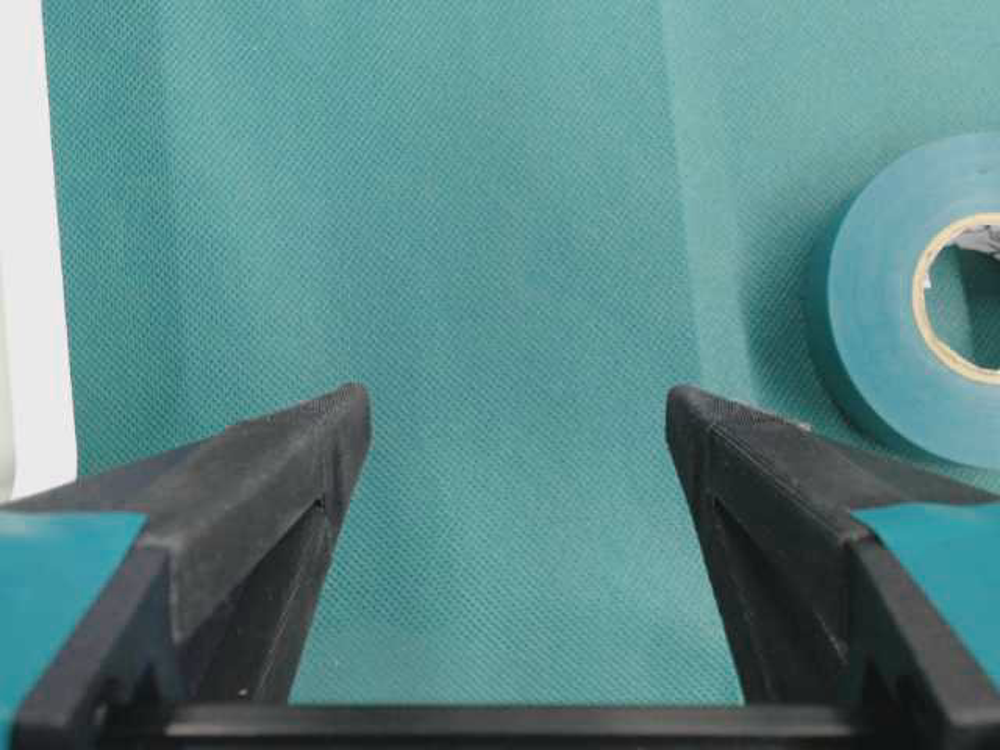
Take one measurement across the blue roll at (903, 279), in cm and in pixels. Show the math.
True size ≈ 6.2 cm
Opposite edges: (903, 157), (903, 444)
Apparent size = 444 − 157 = 287 px
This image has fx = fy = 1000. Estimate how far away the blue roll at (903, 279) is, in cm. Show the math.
Depth = focal length × true size / apparent size = 1000 × 6.2 / 287 = 21.6 cm
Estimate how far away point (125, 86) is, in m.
0.23
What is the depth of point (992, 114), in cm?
23.3
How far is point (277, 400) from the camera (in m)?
0.23
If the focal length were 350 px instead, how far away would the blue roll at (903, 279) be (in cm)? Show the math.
Depth = focal length × true size / apparent size = 350 × 6.2 / 287 = 7.6 cm
